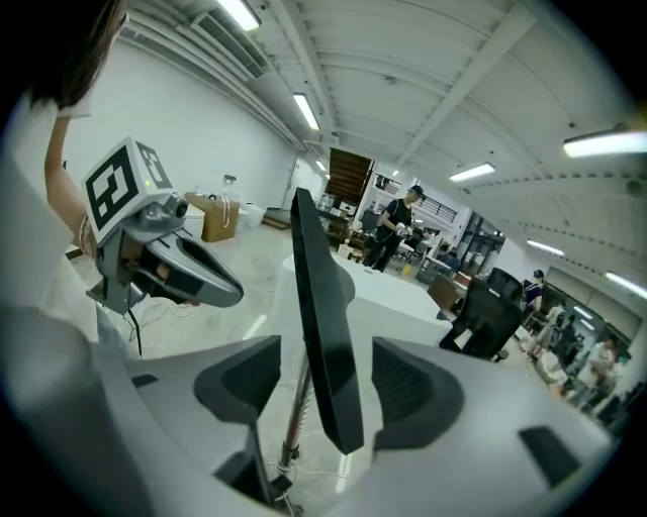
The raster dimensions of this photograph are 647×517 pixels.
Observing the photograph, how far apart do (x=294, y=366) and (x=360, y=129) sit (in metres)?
4.111

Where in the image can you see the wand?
[294,423]

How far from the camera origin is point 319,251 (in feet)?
0.463

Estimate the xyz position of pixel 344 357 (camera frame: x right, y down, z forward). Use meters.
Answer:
(0.014, 0.069, 0.099)

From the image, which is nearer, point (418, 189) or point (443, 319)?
point (443, 319)

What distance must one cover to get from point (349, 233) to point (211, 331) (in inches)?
147.72

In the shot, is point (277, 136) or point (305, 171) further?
point (305, 171)

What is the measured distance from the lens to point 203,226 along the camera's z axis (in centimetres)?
194.9

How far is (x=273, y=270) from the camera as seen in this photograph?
6.618 ft

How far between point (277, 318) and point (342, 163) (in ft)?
15.639

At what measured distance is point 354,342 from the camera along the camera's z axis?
111.2cm

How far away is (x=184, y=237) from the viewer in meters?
0.132

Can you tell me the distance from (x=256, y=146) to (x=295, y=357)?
412.4cm

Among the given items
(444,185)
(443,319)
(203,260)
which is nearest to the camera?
(203,260)

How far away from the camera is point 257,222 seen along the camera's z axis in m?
3.416

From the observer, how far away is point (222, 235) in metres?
2.242

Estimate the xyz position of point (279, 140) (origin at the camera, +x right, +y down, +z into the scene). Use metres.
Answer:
(-1.259, -3.358, 3.500)

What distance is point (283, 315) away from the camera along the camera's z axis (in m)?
1.137
